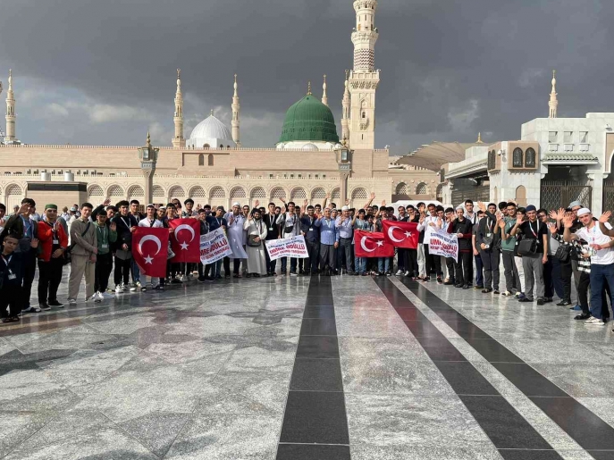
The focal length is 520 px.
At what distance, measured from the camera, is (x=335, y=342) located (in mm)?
5010

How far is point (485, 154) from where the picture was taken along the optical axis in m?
20.2

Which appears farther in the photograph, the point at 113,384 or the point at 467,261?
the point at 467,261

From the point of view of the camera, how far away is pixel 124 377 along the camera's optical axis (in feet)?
12.8

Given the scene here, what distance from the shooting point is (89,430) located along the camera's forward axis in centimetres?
294

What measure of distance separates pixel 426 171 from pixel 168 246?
48.7 m

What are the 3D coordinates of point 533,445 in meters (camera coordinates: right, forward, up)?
(1.21, 2.82, -1.16)

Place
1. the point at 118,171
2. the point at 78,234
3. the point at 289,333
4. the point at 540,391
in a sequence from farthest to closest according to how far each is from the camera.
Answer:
the point at 118,171 > the point at 78,234 > the point at 289,333 > the point at 540,391

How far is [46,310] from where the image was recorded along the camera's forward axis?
668cm

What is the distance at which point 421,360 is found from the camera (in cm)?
443

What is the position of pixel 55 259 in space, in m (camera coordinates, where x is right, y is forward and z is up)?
(-3.26, 6.82, -0.38)

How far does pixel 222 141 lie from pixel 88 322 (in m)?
59.2

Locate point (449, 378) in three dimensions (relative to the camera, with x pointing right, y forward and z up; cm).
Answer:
(108, 396, -112)

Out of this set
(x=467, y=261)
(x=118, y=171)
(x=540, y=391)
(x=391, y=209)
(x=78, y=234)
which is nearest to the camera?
(x=540, y=391)

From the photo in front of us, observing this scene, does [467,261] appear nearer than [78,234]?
No

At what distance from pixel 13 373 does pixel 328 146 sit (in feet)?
197

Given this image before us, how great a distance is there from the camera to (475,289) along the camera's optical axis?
28.9 feet

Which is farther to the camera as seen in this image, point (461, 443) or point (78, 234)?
point (78, 234)

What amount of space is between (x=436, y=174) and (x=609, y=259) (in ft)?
161

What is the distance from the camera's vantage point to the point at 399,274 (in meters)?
10.6

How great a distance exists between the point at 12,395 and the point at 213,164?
52201 mm

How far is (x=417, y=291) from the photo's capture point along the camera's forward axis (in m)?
8.46

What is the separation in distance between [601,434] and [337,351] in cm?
222
